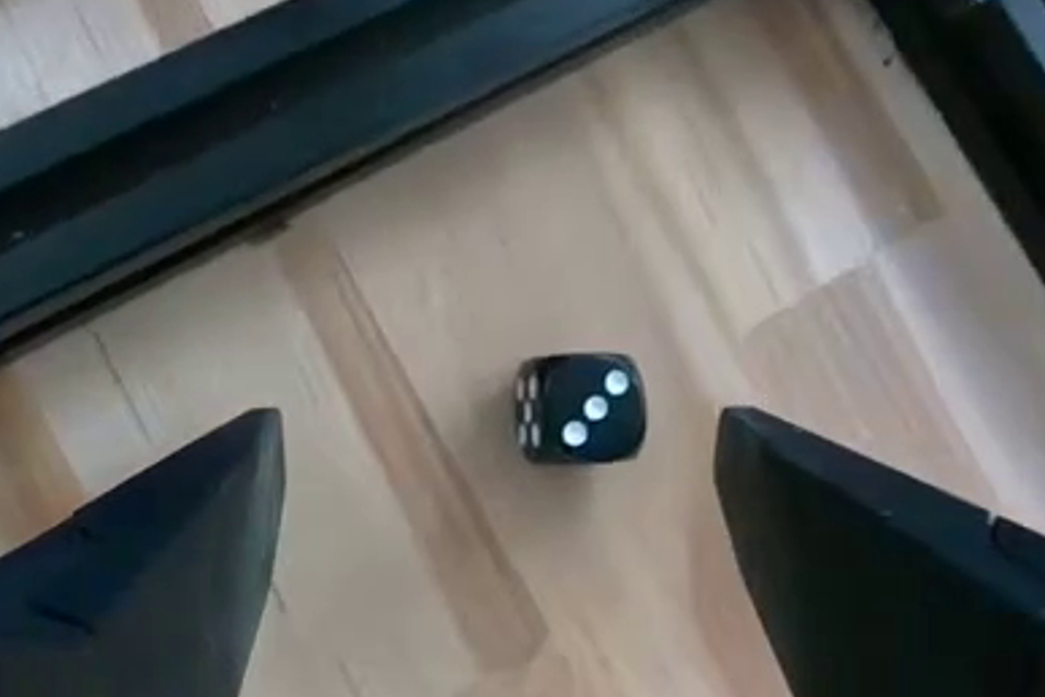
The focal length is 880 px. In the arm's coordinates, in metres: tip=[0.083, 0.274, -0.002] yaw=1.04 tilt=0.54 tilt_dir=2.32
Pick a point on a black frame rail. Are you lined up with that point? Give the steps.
Black frame rail: pixel (365, 63)
Spot straight below the gripper: (485, 438)
Offset right in the image ≈ -0.018 m
Offset up in the image ≈ 0.046 m
Image right, in the arm's axes = (cos(yaw), sin(yaw)) = (cos(1.04), sin(1.04)) = (0.506, 0.862)
Image up, in the arm's axes = (-sin(yaw), cos(yaw)) = (-0.862, 0.506)
Move = offset right × image right + offset up × image up = -0.018 × (0.506, 0.862) + 0.046 × (-0.862, 0.506) = (-0.049, 0.008) m
New position = tip + move = (0.083, 0.274) + (-0.049, 0.008) = (0.034, 0.282) m
Length of the move = √((-0.049)² + 0.008²) = 0.050 m
Lined up (within 0.02 m)? 0.050 ≥ 0.02, so no
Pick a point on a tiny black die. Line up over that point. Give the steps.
Tiny black die: pixel (584, 411)
Spot straight below the gripper: (485, 438)
Offset right in the image ≈ 0.010 m
Offset up in the image ≈ 0.003 m
Image right, in the arm's axes = (cos(yaw), sin(yaw)) = (cos(1.04), sin(1.04)) = (0.506, 0.862)
Image up, in the arm's axes = (-sin(yaw), cos(yaw)) = (-0.862, 0.506)
Move = offset right × image right + offset up × image up = 0.010 × (0.506, 0.862) + 0.003 × (-0.862, 0.506) = (0.002, 0.010) m
New position = tip + move = (0.083, 0.274) + (0.002, 0.010) = (0.085, 0.284) m
Length of the move = √(0.002² + 0.010²) = 0.010 m
Lined up before moving (within 0.02 m)? 0.010 < 0.02, so yes
